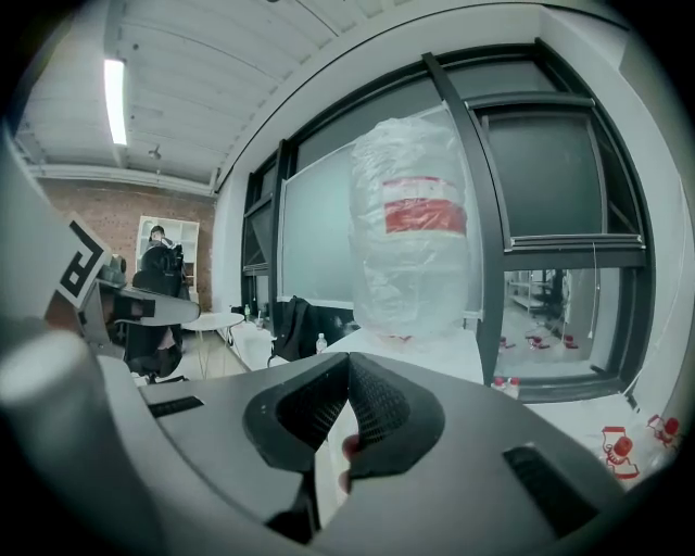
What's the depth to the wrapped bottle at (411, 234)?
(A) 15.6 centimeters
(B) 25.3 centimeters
B

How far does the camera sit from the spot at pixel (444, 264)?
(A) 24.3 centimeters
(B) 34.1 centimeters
A

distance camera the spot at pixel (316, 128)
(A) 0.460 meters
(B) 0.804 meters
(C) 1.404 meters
C

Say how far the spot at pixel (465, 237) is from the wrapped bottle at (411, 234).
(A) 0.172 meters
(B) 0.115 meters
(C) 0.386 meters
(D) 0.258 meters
B

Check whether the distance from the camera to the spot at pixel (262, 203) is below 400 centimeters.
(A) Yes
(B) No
A

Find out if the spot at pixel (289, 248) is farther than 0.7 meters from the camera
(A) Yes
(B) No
A

